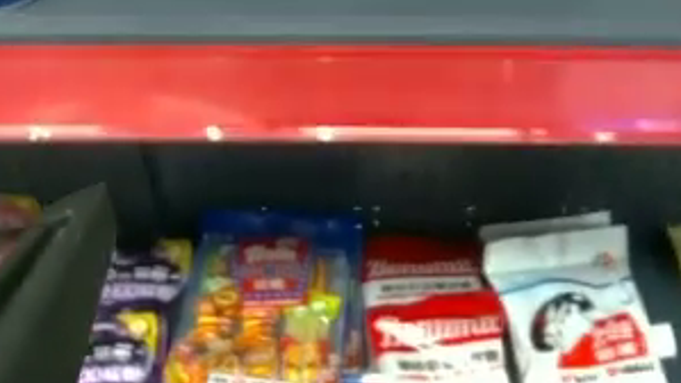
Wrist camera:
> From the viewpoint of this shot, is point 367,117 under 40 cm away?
yes
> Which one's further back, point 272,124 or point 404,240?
point 404,240
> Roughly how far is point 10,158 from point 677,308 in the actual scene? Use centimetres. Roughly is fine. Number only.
69
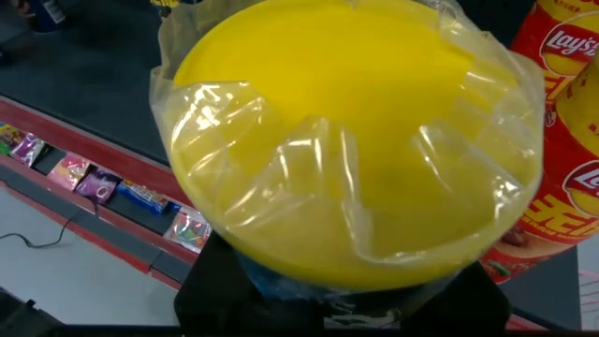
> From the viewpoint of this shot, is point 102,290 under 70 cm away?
no
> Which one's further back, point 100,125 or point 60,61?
point 60,61
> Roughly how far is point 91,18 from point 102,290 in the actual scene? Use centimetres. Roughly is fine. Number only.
99
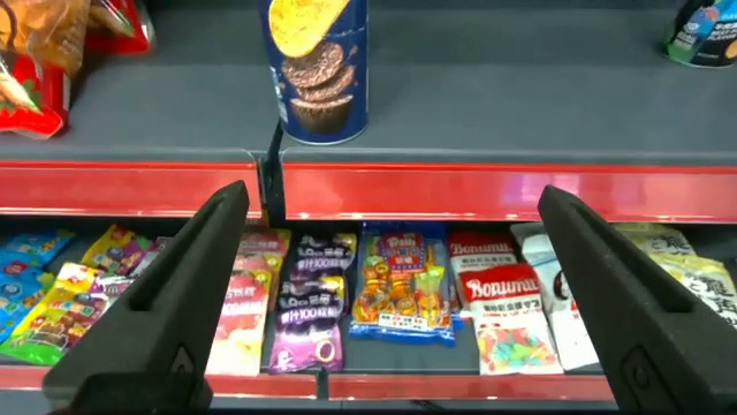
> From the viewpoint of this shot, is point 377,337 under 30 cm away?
no
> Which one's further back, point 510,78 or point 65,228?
point 65,228
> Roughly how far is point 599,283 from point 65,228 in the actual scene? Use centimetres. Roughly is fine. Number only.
92
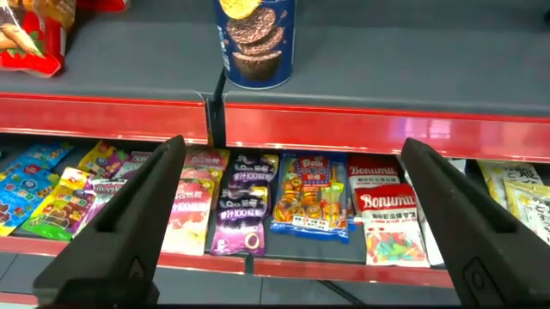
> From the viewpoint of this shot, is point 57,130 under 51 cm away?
yes
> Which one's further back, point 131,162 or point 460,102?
point 131,162
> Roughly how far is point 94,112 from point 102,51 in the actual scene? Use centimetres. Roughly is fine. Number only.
8
